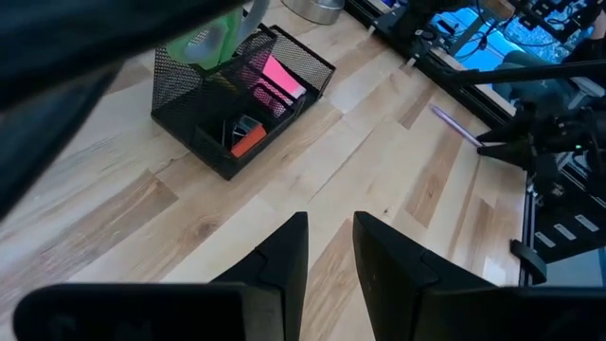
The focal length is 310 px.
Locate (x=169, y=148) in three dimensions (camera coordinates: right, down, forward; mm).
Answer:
(-133, -25, 298)

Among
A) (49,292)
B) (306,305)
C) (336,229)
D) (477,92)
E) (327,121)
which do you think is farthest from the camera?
(477,92)

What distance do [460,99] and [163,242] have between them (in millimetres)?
615

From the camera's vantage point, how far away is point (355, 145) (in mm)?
416

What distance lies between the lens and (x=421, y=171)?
44.5 centimetres

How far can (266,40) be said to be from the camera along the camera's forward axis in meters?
0.293

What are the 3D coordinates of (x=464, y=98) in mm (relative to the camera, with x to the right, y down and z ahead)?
(326, -155, 625)

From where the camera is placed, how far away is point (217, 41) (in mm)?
203

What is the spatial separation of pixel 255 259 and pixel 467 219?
433 millimetres

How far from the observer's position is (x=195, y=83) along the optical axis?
255 mm

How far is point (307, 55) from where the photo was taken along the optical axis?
0.407m

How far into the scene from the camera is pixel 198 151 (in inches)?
11.76

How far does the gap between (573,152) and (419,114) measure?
241 mm

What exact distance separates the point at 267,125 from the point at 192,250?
170 mm

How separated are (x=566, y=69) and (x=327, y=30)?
1.370 feet

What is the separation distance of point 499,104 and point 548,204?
0.236m

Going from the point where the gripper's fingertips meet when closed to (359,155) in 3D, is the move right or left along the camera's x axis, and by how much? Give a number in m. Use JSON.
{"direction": "right", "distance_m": 0.062}

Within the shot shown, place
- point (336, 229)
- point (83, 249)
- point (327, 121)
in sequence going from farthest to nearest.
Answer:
point (327, 121), point (336, 229), point (83, 249)

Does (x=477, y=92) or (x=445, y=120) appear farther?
(x=477, y=92)

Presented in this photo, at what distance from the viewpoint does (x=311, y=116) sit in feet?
1.358

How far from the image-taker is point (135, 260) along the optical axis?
0.233 metres

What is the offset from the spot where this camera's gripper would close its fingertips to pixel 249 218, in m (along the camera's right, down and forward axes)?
(-0.063, 0.023, 0.182)

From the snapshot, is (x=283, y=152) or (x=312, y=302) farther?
(x=283, y=152)

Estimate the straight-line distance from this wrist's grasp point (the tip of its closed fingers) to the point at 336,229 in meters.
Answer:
0.221

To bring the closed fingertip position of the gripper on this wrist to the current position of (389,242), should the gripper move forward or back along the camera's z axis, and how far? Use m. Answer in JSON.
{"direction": "back", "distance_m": 0.030}

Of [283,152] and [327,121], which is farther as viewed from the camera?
[327,121]

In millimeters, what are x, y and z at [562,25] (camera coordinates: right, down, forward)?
(1498, -863, 1765)
